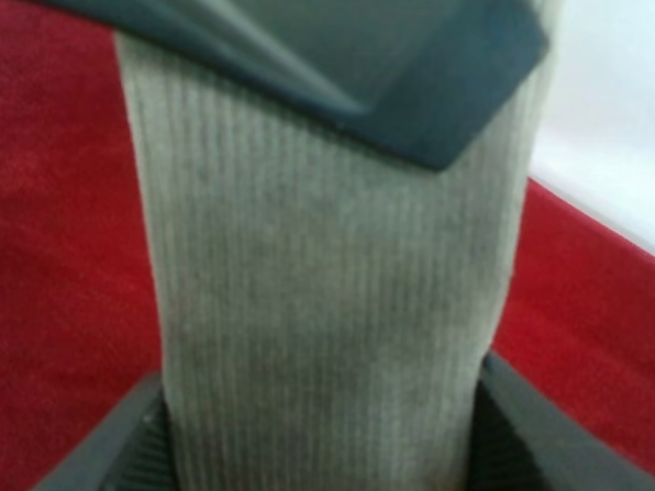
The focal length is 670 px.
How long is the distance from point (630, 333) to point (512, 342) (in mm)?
64

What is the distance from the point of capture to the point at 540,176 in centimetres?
40.5

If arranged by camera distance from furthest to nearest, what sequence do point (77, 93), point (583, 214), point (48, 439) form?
1. point (77, 93)
2. point (583, 214)
3. point (48, 439)

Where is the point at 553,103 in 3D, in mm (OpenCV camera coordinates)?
(136, -85, 407)

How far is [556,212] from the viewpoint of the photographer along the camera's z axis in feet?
1.325

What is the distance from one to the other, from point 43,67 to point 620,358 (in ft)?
1.407

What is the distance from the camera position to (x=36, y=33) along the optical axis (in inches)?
20.13

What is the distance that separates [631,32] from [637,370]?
19.8 cm

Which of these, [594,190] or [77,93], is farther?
[77,93]

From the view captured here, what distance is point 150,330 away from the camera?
14.76 inches

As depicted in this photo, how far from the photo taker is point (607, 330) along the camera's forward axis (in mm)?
368

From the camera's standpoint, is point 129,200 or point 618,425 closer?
point 618,425

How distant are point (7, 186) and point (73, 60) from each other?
11.6 cm

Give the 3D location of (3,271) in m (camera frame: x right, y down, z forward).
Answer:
(-0.187, 0.015, 0.398)

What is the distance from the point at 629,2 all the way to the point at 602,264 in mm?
158

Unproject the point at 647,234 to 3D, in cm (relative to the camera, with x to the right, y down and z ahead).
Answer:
(18.1, -0.6, 38.0)

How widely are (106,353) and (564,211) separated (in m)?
0.276

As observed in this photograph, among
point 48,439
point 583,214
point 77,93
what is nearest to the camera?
point 48,439

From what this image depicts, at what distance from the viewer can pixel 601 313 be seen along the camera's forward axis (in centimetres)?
37.2

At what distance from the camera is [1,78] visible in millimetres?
492

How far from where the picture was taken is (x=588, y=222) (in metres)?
0.403

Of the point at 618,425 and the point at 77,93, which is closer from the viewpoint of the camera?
the point at 618,425

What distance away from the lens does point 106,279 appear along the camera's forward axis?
395mm
